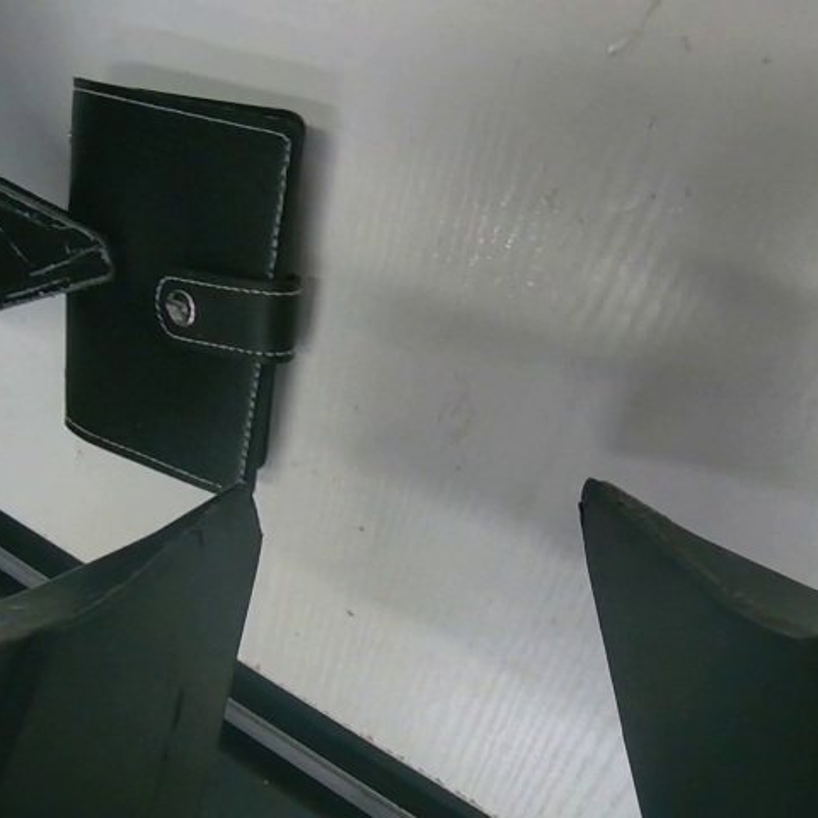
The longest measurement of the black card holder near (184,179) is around 10.5 centimeters.
